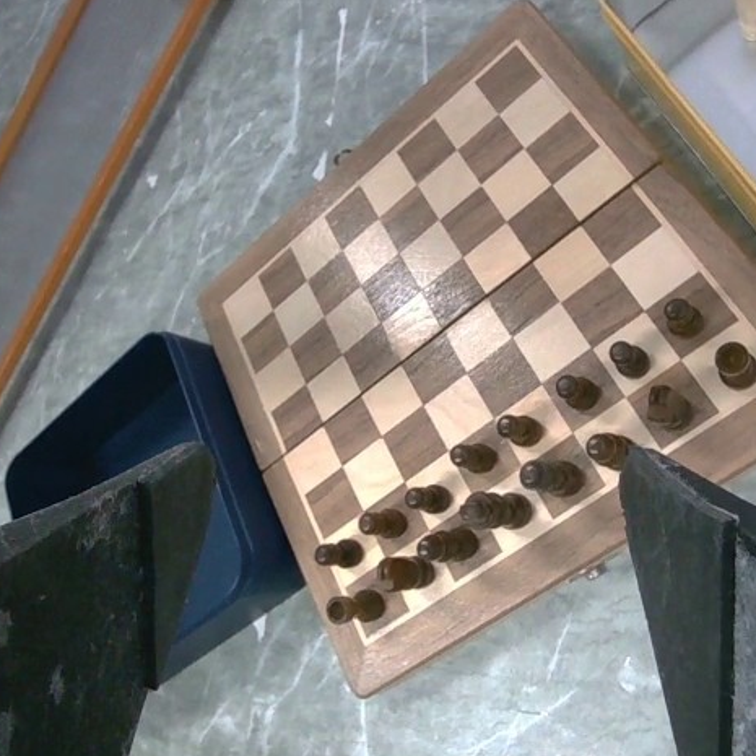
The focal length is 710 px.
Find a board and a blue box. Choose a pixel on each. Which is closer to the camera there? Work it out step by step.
Board: pixel (553, 291), depth ≈ 36.2 cm
Blue box: pixel (155, 405), depth ≈ 52.2 cm
Depths: 36.2 < 52.2
Closer: board
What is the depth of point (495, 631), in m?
0.37
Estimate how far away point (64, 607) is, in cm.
9.3
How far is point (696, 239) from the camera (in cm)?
33.2
